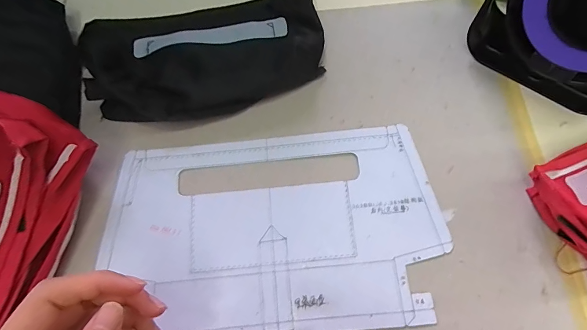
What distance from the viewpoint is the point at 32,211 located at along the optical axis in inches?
10.92

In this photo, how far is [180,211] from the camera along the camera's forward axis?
30.5 centimetres

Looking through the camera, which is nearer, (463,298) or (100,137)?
(463,298)

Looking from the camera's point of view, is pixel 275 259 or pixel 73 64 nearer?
pixel 275 259

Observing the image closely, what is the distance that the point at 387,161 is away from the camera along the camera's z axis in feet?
1.023

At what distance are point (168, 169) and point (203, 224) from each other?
2.45 inches

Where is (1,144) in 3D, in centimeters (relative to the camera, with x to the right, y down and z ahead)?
(-21.0, -1.5, 25.5)

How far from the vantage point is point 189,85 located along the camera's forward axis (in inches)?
12.72

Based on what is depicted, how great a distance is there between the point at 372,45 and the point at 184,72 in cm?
19.1

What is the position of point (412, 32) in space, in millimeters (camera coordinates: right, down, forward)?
(125, -140, 357)

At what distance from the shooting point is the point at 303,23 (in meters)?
0.356

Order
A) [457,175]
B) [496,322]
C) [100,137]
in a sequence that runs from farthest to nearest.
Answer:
[100,137] > [457,175] > [496,322]

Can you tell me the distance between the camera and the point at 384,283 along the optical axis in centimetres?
27.9

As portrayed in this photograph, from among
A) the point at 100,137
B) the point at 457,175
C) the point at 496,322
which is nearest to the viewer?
the point at 496,322

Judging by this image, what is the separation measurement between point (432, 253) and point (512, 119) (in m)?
0.153

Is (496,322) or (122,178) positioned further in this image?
(122,178)

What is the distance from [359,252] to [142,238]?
18.6cm

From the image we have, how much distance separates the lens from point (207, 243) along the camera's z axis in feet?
0.977

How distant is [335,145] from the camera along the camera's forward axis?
31.8 centimetres

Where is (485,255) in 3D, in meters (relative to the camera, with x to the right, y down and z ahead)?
(0.160, 0.076, 0.282)

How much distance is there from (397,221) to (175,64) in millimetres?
254

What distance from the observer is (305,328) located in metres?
0.273

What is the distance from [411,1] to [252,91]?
0.204 m
